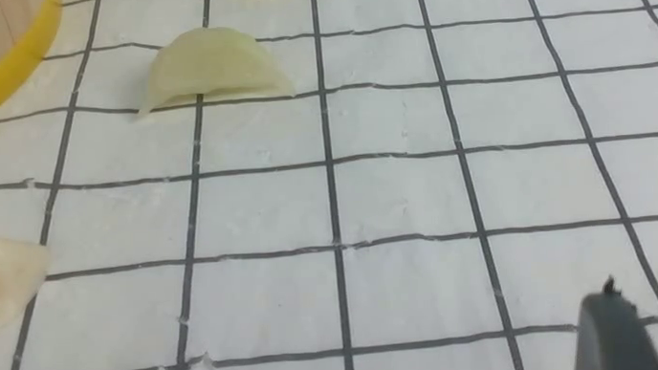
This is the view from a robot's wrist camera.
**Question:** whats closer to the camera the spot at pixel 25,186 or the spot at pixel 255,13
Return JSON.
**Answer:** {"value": "spot at pixel 25,186"}

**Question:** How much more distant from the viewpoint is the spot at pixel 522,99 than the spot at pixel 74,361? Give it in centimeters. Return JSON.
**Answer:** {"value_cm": 7.1}

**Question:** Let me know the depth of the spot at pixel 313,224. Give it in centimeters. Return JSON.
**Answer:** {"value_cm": 29.0}

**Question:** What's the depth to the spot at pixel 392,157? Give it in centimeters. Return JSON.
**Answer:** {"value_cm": 31.0}

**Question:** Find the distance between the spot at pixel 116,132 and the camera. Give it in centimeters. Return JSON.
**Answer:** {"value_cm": 32.9}

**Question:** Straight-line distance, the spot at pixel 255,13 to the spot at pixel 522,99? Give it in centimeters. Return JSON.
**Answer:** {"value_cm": 12.6}

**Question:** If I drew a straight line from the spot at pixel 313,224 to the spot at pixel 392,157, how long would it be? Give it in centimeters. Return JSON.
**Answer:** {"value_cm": 4.2}

